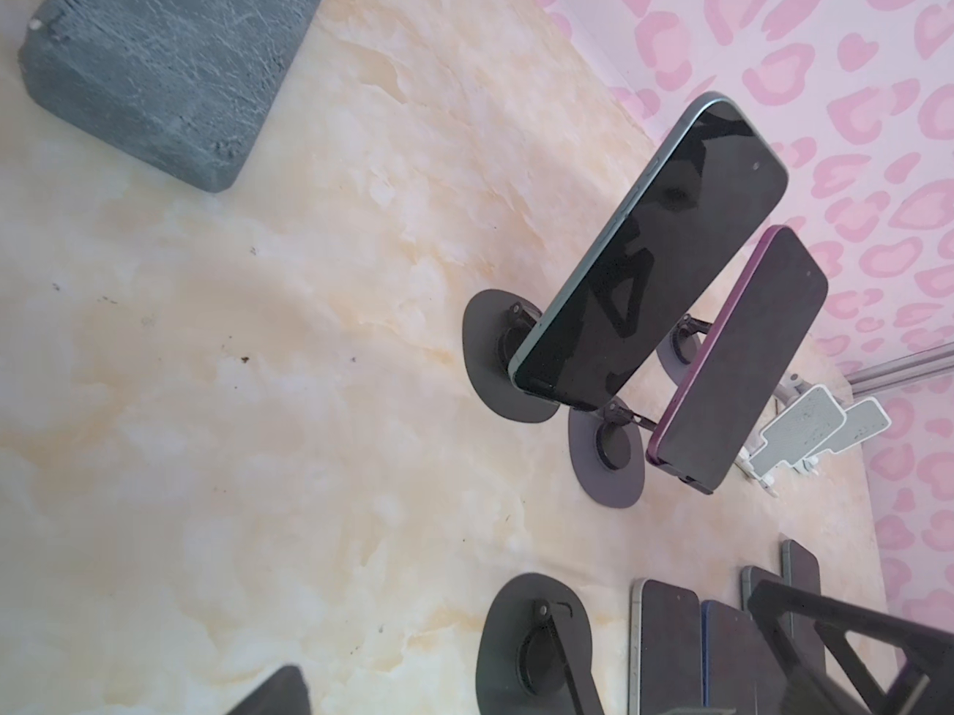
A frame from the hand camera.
Would shoving the purple-edged phone leftward bring it closer to the middle of the picture?
A: no B: yes
Answer: B
If you cut the picture in two and binned the half with the purple-edged phone, which half, left or right, did you bin?
A: right B: left
Answer: A
